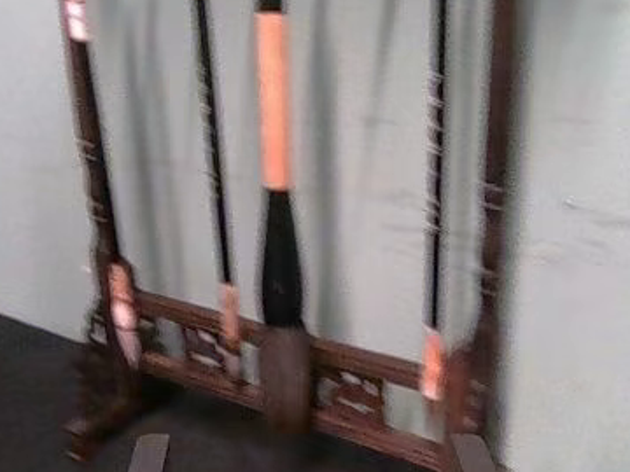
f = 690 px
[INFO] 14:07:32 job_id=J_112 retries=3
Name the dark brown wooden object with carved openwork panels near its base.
A wooden rack
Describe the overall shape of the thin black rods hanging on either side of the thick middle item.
Long, thin and straight
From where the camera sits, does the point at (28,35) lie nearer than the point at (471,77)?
No
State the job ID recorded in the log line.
The job ID in the log line is J_112.
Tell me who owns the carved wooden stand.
I can't tell from the photo who owns the stand.
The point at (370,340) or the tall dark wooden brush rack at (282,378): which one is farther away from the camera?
The point at (370,340)
